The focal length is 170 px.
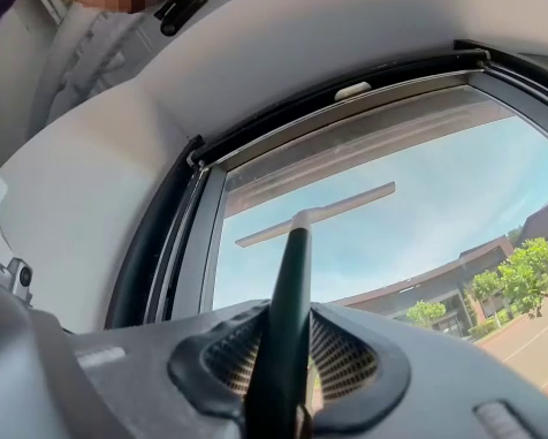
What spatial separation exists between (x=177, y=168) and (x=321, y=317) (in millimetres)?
420

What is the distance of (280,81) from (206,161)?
267 millimetres

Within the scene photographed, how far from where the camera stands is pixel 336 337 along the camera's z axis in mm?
72

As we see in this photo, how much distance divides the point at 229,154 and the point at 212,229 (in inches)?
7.01

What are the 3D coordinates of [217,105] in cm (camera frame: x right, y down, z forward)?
(-15.4, -29.9, 41.2)

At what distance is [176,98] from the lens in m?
0.384

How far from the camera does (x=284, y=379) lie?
0.067 metres

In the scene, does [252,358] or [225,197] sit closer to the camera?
[252,358]

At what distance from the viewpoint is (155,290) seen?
0.757ft

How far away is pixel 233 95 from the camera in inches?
15.49

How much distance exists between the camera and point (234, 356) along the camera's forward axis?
7.2 centimetres

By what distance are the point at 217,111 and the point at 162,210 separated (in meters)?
0.298

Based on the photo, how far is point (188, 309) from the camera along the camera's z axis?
24.4cm

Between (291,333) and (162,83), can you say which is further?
(162,83)

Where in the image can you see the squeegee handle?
(286, 307)

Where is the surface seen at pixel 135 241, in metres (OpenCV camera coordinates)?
(-0.234, 0.035, 0.257)

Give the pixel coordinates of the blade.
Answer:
(316, 214)

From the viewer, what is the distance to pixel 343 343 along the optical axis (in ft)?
0.220

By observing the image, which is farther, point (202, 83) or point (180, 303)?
point (202, 83)
